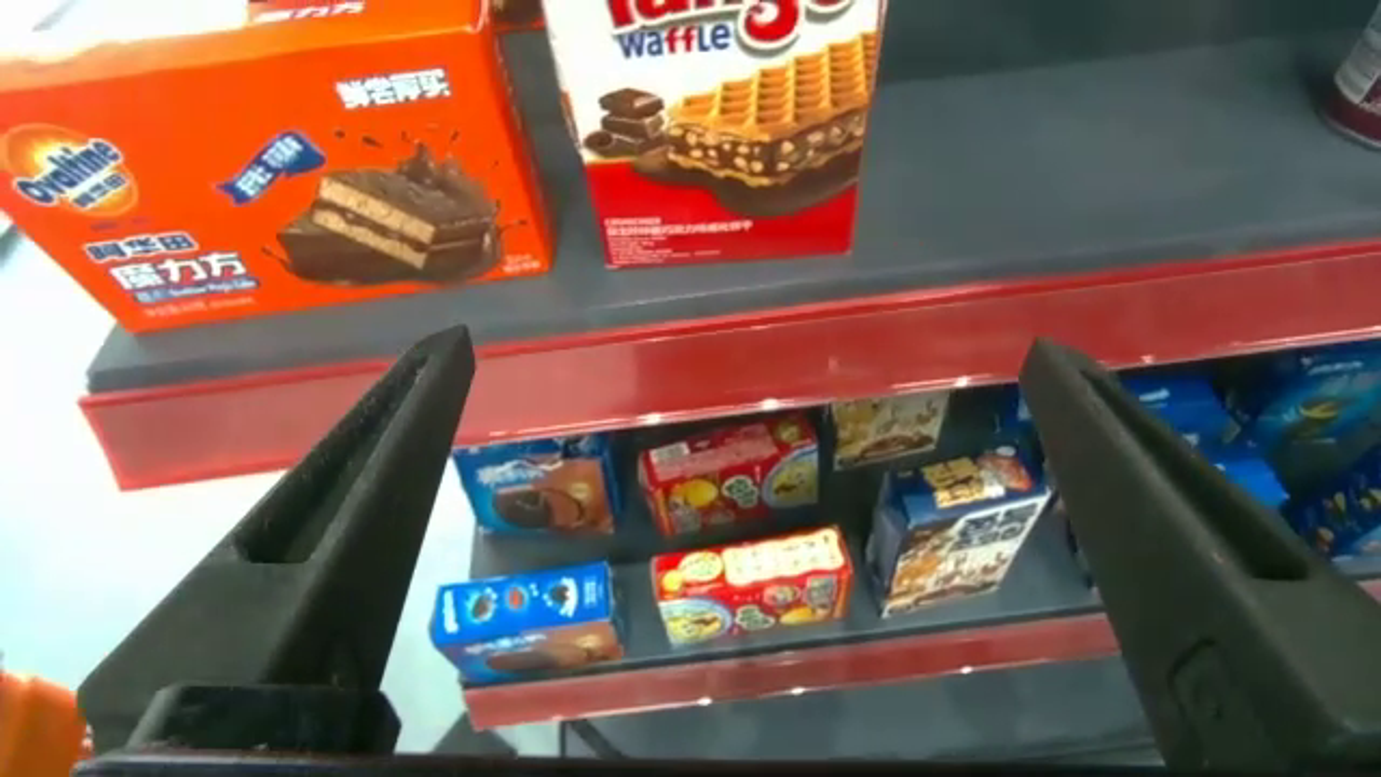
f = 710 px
Along its longest axis, the orange box at pixel (756, 585) measures 146 mm.
The estimated depth of the orange box at pixel (756, 585) from the camera is 527 mm.
